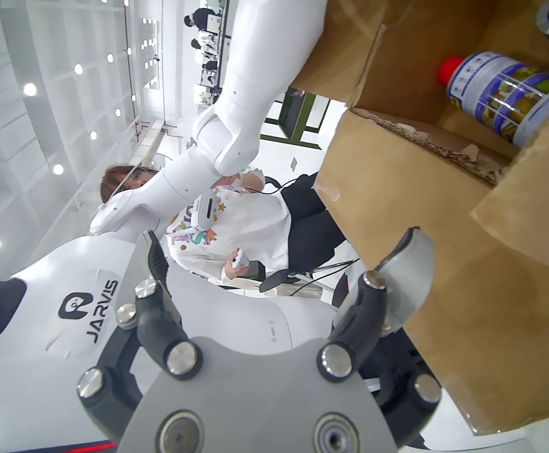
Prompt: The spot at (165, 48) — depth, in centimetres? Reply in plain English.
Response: The spot at (165, 48) sits 511.2 cm from the camera.

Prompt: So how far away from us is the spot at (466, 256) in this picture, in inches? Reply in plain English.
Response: From where the picture was taken, the spot at (466, 256) is about 4.9 in away.

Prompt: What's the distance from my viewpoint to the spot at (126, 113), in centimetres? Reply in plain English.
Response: The depth of the spot at (126, 113) is 587.6 cm.

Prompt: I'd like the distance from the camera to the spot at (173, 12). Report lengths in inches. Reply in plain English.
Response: In this image, the depth of the spot at (173, 12) is roughly 182.5 in.

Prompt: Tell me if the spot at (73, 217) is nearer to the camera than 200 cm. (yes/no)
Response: no

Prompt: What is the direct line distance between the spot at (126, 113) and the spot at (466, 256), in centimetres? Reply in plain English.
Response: A string stretched from the spot at (126, 113) to the spot at (466, 256) would measure 783.3 cm.

